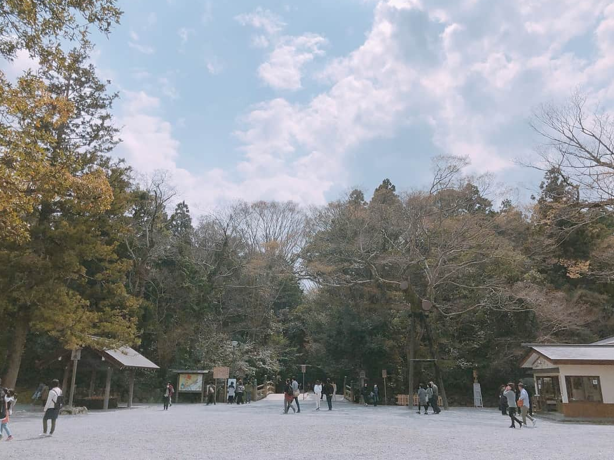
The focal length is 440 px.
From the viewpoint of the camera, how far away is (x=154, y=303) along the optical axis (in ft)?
96.1

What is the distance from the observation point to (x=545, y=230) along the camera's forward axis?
24.6 meters

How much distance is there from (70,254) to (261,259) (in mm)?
18478

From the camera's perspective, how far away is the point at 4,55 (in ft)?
25.1

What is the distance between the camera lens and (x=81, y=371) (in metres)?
20.1

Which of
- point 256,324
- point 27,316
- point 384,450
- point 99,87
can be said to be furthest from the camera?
point 256,324

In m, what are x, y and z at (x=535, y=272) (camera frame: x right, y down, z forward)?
(13.50, 2.50, 26.17)

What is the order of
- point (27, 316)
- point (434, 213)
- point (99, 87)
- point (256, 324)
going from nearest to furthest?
point (27, 316), point (99, 87), point (434, 213), point (256, 324)

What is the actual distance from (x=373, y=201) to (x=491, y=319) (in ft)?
33.0

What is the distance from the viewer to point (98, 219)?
17.8 metres

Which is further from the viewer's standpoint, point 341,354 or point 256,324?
point 256,324

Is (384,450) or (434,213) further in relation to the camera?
(434,213)

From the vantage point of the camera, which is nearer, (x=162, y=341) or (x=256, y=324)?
(x=162, y=341)

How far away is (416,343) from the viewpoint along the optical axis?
2437 centimetres

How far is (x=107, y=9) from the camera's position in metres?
7.41

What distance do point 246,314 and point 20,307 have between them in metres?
21.4

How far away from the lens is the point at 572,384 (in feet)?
54.4

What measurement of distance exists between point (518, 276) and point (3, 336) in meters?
26.9

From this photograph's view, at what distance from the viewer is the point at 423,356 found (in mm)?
26931

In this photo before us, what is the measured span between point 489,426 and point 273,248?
77.7ft

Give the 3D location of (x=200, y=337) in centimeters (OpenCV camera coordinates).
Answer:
(-733, 745, 3041)

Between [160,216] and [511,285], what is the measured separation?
22531mm

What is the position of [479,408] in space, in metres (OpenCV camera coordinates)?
(8.95, 9.29, 22.95)
